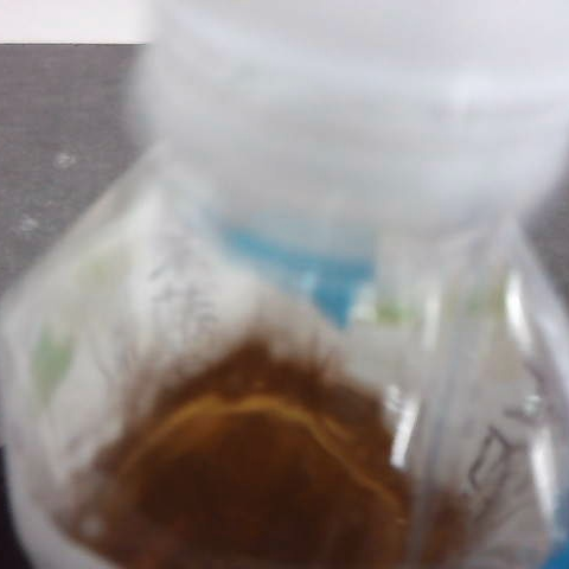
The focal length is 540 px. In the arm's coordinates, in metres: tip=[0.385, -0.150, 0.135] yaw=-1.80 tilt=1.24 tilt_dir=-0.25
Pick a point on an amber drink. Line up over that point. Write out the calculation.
Amber drink: pixel (261, 473)
Spot straight below the gripper: (251, 526)
Gap right in the image ≈ 0.004 m
Gap up in the image ≈ 0.032 m
Image right, in the arm's axes = (cos(yaw), sin(yaw)) = (cos(-1.80), sin(-1.80)) = (-0.227, -0.974)
Image up, in the arm's axes = (-sin(yaw), cos(yaw)) = (0.974, -0.227)
Move = gap right × image right + gap up × image up = 0.004 × (-0.227, -0.974) + 0.032 × (0.974, -0.227) = (0.030, -0.011) m
New position = tip + move = (0.385, -0.150) + (0.030, -0.011) = (0.415, -0.161) m
Distance to move = √(0.030² + (-0.011)²) = 0.032 m
Lined up already (within 0.02 m)? 0.032 ≥ 0.02, so no
